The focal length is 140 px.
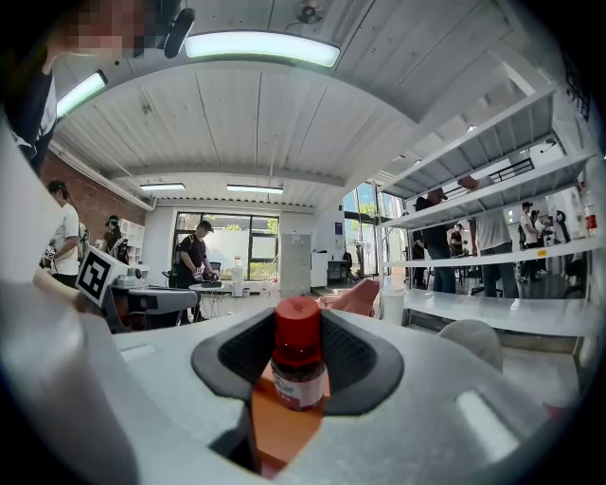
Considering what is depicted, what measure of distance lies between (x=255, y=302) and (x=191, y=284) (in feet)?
6.019

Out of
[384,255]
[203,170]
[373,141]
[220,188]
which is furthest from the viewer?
[384,255]

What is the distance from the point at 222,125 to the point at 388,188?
2.379 metres

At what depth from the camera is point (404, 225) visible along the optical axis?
142.3cm

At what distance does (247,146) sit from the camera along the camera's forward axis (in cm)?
206.0

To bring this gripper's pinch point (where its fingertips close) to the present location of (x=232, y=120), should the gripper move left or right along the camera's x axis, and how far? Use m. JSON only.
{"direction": "left", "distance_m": 0.930}

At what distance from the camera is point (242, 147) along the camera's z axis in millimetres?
2060

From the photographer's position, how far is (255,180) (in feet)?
10.453

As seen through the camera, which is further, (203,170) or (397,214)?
(397,214)

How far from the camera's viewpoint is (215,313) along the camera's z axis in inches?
93.97

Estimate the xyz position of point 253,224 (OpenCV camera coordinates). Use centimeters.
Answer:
(-156.8, -52.9, 458.5)

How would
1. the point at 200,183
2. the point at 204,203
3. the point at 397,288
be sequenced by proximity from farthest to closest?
1. the point at 204,203
2. the point at 200,183
3. the point at 397,288

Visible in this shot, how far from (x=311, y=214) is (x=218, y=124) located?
3740 mm

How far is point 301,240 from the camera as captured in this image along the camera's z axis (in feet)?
13.785

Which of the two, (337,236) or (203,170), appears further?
(337,236)

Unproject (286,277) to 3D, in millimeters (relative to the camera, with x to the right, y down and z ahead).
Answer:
(-401, 1034, 3911)

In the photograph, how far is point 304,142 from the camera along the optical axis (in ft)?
6.682

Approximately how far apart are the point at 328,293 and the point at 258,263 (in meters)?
2.315

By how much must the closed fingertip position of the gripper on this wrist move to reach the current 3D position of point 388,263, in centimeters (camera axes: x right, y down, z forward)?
(94.5, 20.1, 127.3)

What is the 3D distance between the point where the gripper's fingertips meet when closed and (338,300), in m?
1.649

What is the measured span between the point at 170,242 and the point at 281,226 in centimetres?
370.4

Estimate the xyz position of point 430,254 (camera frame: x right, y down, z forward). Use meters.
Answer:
(1.617, 0.179, 1.427)

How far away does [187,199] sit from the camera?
12.530 ft

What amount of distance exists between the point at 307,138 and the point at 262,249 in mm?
3470

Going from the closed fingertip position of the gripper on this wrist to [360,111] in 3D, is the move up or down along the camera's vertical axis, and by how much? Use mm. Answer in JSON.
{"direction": "up", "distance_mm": 1724}

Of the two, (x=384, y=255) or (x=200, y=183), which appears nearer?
(x=200, y=183)

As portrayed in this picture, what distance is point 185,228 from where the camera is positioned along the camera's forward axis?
399.3 cm
